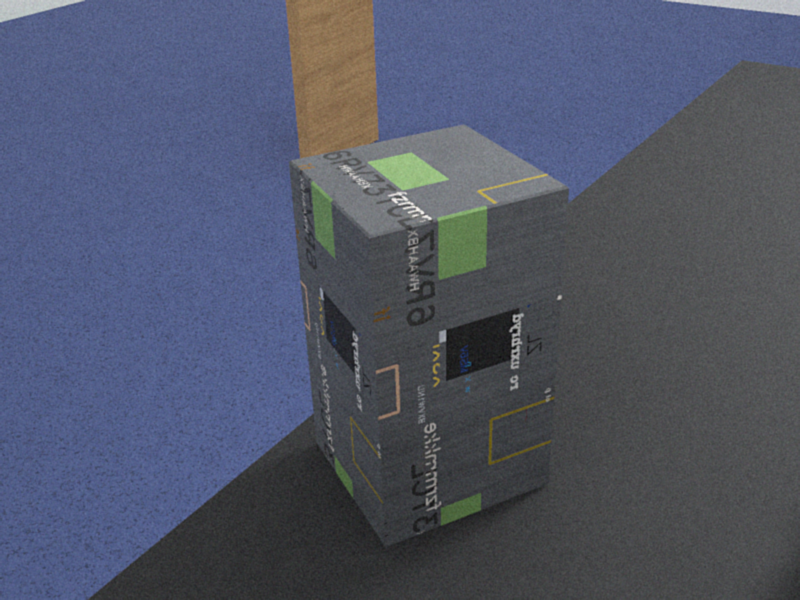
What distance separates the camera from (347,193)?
311 millimetres

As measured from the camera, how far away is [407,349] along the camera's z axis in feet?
1.022

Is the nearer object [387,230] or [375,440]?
[387,230]

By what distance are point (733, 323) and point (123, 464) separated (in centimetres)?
139.6

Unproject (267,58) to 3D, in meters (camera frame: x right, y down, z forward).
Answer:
(-0.564, -1.028, 3.882)

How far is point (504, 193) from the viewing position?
0.307 m

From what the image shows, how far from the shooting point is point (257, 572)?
34.4 centimetres

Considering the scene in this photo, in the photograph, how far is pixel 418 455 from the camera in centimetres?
33.7

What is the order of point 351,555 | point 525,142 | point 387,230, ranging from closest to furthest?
1. point 387,230
2. point 351,555
3. point 525,142

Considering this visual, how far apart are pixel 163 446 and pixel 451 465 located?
1450 mm

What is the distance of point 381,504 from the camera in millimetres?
343

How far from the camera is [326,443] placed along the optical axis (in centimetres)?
39.2

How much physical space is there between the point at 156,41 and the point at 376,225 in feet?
13.774

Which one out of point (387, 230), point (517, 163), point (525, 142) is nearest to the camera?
point (387, 230)

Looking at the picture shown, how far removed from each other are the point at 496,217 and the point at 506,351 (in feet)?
0.184

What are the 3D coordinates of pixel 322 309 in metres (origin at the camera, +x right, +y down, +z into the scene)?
(-0.030, 0.004, 0.347)

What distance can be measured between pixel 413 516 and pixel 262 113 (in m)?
3.069

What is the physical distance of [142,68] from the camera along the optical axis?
381.0 cm

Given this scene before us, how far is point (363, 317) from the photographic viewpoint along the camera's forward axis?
30.7 centimetres

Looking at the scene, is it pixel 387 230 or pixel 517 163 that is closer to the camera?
pixel 387 230

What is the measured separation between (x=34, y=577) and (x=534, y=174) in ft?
4.495

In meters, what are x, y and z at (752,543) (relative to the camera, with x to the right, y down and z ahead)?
(0.135, 0.093, 0.350)

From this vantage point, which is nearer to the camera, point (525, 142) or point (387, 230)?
point (387, 230)
